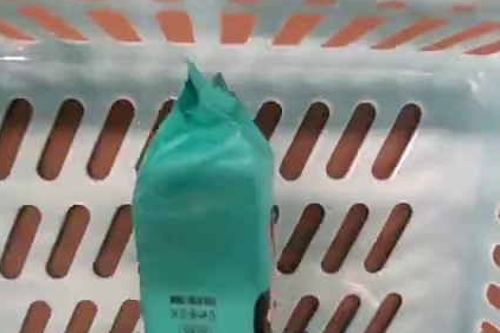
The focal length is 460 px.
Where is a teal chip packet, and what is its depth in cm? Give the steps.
Location: (203, 193)
Endpoints: (140, 275), (270, 277)
Span in the image = sqrt((270 - 140)^2 + (277 - 275)^2) = 130 px
Real span ≈ 2.9 cm
Distance from the camera = focal length * real span / span in the image = 460 * 2.9 / 130 = 10.3 cm
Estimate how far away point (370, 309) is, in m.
0.235
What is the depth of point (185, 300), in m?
0.103
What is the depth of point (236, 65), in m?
0.197
